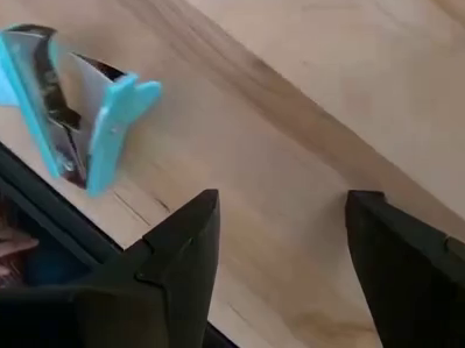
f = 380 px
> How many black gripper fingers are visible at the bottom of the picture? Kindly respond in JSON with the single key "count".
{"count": 2}
> Would the jaws have to travel up or down in the wrist-cam image to be aimed directly at the teal staple remover located at (64, 104)?
Up, as the camera sees it.
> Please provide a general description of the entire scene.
A teal staple remover with metal jaws rests on a light wooden surface with visible grain. Two black gripper fingers extend into view from the bottom of the picture. A dark area lies beyond the edge of the wood at the lower left.
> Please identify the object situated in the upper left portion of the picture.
It is a staple remover with teal handles and metal jaws.
> Relative to where the hand is now, is the teal staple remover located at (64, 104) left or right?
For the teal staple remover located at (64, 104), it's left.
